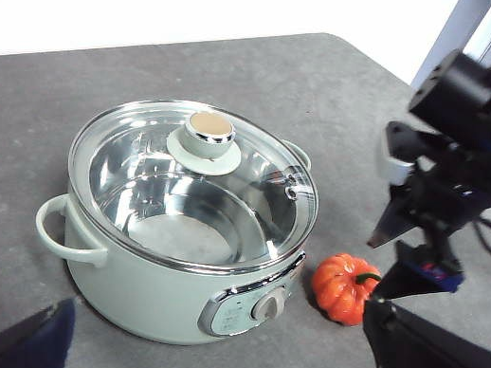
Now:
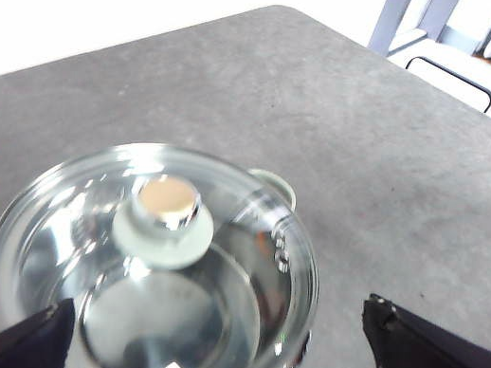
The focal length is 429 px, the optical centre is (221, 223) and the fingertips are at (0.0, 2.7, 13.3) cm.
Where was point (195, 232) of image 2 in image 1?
[226, 156]
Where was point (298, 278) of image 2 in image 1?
[301, 210]
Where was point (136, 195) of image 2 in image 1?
[189, 120]
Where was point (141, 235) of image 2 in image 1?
[187, 151]
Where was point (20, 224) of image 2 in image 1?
[101, 131]
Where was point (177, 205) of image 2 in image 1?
[216, 131]
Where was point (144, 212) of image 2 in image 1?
[193, 131]
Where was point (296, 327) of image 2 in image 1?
[292, 242]
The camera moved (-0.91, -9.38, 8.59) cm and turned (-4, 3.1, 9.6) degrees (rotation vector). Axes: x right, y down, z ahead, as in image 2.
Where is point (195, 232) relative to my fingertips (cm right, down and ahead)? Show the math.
In image 1: (226, 156)
Lens distortion: small
With the camera's turn undone = (226, 156) rotated by (4, -3.1, -9.6) degrees = (189, 127)
Shift in y = 127 - 232 = -105 px
Pixels from centre = 127 - 223 = -96 px
Depth = (focal length * move down - pixels from centre * move ahead) / shift = (429 * (-9.38) - (-96) * 8.59) / (-105) = (-4024.02 - (-824.64)) / (-105) = -3199.38 / (-105) = 30.5 cm
Right of the camera = (x - centre x) * depth / focal length = (195 - 221) * 30.5 / 429 = -1.8 cm
Down from the camera = (y - centre y) * depth / focal length = (232 - 223) * 30.5 / 429 = 0.6 cm
Offset = (right, down, depth) - fingertips = (-1.8, 0.6, 30.5) - (0.0, 2.7, 13.3) = (-1.8, -2.1, 17.2) cm
Would the fingertips close on that exact spot? no
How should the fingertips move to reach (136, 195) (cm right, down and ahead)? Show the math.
In image 1: (189, 120)
Lens distortion: small
With the camera's turn undone = (189, 120) rotated by (4, -3.1, -9.6) degrees = (145, 96)
Shift in y = 96 - 195 = -99 px
Pixels from centre = 96 - 223 = -127 px
Depth = (focal length * move down - pixels from centre * move ahead) / shift = (429 * (-9.38) - (-127) * 8.59) / (-99) = (-4024.02 - (-1090.93)) / (-99) = -2933.09 / (-99) = 29.6 cm
Right of the camera = (x - centre x) * depth / focal length = (136 - 221) * 29.6 / 429 = -5.9 cm
Down from the camera = (y - centre y) * depth / focal length = (195 - 223) * 29.6 / 429 = -1.9 cm
Offset = (right, down, depth) - fingertips = (-5.9, -1.9, 29.6) - (0.0, 2.7, 13.3) = (-5.9, -4.6, 16.3) cm
Would the fingertips close on that exact spot? no
